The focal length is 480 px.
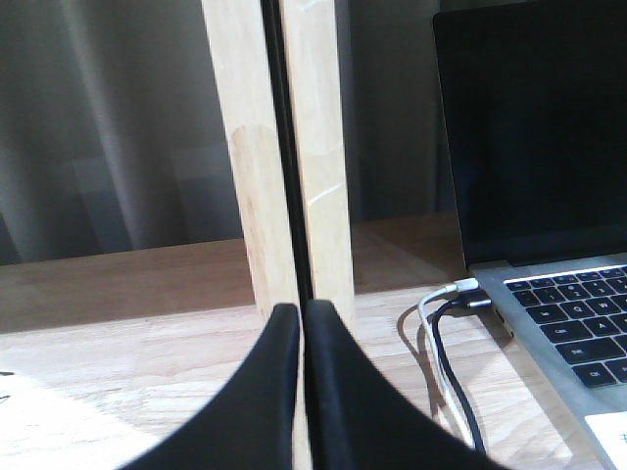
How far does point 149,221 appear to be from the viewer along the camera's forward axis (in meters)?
0.596

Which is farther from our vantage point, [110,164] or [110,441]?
[110,164]

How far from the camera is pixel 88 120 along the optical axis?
0.551 m

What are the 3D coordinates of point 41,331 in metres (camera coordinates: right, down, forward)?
(-0.220, 0.099, 0.415)

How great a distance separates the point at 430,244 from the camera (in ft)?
1.537

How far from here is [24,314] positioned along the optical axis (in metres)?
0.441

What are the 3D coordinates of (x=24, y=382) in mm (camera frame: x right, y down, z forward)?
(-204, 123, 359)

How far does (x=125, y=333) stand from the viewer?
39.8 centimetres

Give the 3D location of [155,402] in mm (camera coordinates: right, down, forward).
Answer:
(-98, 126, 325)

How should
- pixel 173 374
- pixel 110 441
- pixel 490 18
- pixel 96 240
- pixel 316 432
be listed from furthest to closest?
pixel 96 240 > pixel 490 18 > pixel 173 374 > pixel 110 441 > pixel 316 432

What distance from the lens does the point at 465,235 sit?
407 millimetres

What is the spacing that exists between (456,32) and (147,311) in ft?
1.153

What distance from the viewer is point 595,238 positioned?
40.4cm

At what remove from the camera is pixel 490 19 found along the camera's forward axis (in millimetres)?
401

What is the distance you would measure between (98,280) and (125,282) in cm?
3.3

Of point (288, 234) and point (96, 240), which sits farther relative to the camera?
point (96, 240)

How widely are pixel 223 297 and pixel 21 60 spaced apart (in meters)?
0.346

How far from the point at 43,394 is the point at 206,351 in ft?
0.376

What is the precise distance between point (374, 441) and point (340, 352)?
2.9 centimetres

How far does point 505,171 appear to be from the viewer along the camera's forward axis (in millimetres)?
405

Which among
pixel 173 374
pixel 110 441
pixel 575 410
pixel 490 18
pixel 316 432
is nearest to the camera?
pixel 316 432

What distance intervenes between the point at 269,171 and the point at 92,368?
0.269m

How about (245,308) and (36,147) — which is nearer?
(245,308)
